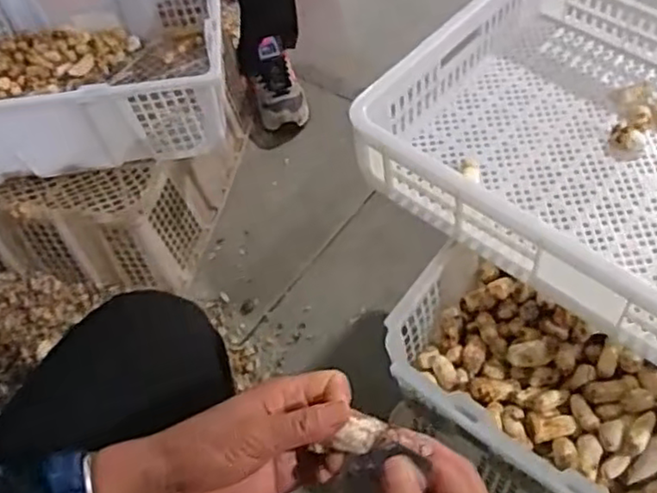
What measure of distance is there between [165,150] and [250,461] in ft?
2.30

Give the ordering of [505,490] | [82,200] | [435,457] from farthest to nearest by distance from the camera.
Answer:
[82,200] > [505,490] > [435,457]

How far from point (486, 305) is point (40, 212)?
0.66 meters

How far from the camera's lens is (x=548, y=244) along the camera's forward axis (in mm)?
568

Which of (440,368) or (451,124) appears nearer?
(440,368)

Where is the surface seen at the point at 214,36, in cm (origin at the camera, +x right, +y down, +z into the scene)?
(-15.4, -29.7, 93.7)

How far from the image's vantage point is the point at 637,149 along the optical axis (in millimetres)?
720

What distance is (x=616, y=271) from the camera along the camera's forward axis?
0.54 m

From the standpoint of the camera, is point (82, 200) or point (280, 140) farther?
point (280, 140)

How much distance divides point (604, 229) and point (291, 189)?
2.094 feet

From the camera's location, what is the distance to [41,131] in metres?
0.96

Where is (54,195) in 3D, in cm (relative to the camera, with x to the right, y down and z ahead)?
(-38.9, -8.1, 104.8)

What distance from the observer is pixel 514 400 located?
667mm

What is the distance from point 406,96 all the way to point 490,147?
119 millimetres

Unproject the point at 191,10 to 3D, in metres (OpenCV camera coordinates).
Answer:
(-0.228, -0.409, 1.155)

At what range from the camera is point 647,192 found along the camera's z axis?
691 millimetres

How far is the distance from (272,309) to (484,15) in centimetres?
55.2

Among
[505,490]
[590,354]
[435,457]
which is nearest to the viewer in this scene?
[435,457]

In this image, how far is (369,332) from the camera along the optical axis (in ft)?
3.32

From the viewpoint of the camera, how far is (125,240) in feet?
3.29

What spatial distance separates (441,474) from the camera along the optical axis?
1.283 ft

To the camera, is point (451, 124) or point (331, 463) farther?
point (451, 124)

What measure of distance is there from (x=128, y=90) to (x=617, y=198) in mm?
636
